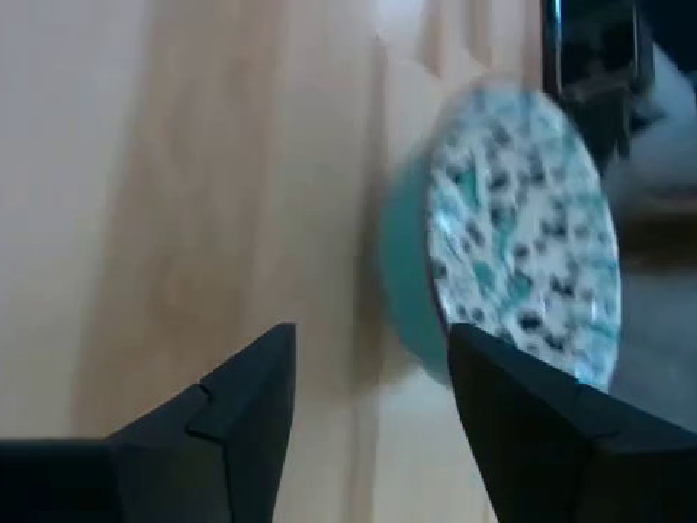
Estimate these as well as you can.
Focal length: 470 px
* **the patterned bowl at (498, 238) forward offset from the jaw tips along the gripper's pointing direction:** 10.4 centimeters
* **the patterned bowl at (498, 238) L/R of the fingertips:** Right
